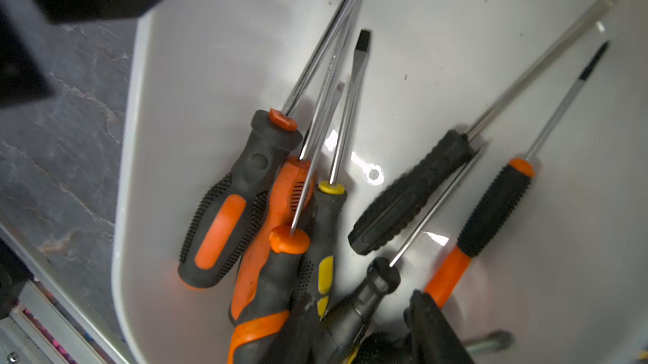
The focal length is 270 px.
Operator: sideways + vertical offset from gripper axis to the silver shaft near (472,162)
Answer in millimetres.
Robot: right: 53 mm, up: 30 mm
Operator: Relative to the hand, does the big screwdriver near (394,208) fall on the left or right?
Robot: right
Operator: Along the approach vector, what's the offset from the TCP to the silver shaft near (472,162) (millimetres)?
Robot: roughly 53 mm
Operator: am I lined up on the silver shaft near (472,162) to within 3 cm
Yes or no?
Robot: no
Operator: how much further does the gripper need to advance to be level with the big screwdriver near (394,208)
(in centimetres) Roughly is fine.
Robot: roughly 4 cm
